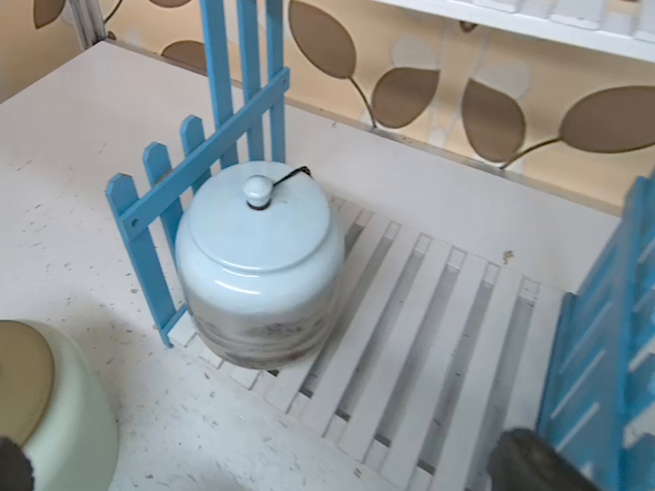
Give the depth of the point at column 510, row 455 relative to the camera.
I'd say 10.3 centimeters.
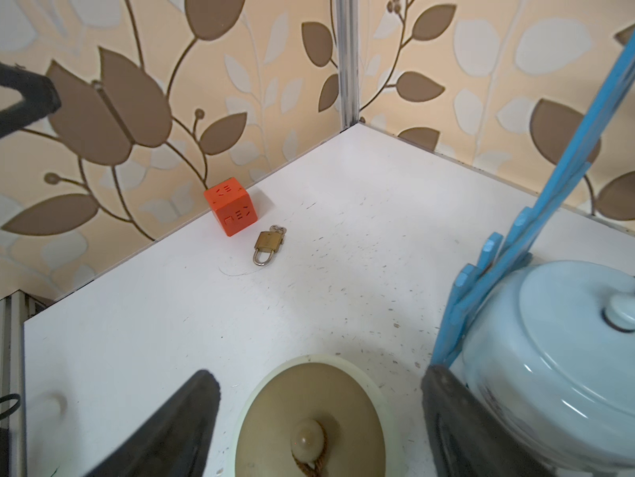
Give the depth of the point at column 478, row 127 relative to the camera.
I'd say 44.3 centimeters.
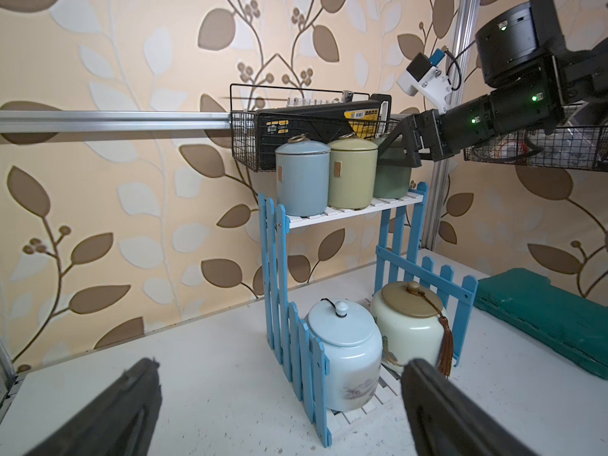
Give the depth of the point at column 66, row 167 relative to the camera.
I'd say 41.0 centimeters.
